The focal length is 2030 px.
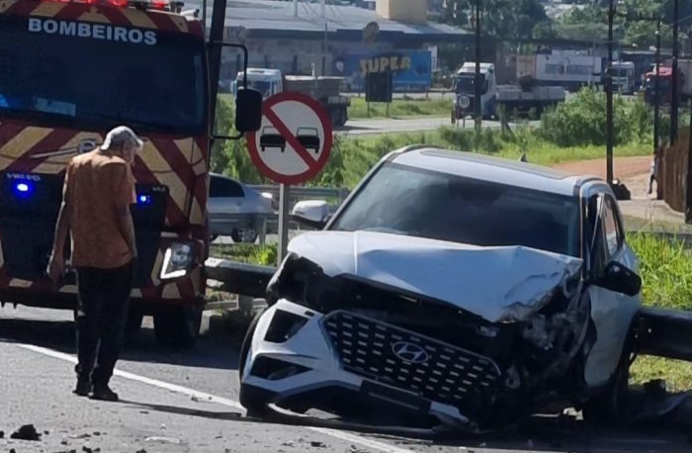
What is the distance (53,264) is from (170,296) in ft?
11.0

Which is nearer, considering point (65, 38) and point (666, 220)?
point (65, 38)

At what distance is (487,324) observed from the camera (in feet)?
37.4

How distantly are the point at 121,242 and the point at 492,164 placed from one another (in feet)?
8.28

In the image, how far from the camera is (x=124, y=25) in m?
16.6

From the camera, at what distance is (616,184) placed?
65.0m

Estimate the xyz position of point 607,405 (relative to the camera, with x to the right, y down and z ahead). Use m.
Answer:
(1.65, 1.13, 12.72)

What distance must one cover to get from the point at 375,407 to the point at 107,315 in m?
2.27

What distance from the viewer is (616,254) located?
1352cm

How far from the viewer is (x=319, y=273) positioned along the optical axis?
1178 cm

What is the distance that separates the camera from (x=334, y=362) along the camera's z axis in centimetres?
1149

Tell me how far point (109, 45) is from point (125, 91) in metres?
0.40

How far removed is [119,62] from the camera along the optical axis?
16537 millimetres

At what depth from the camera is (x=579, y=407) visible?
41.1 feet

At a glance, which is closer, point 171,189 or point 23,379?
point 23,379

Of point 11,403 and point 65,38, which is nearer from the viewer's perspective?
point 11,403

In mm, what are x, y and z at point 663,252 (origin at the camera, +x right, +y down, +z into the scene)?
(3315, 272, 21033)

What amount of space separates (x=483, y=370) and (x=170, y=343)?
5931 millimetres

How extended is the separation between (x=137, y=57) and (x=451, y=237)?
487cm

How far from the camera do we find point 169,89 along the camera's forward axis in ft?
54.6

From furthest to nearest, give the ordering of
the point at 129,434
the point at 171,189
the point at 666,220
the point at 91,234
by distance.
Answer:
the point at 666,220
the point at 171,189
the point at 91,234
the point at 129,434

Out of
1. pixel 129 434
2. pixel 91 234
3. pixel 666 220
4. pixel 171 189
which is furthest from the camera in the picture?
pixel 666 220

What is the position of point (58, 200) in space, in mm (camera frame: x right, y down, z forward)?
(-2258, -205, 16040)
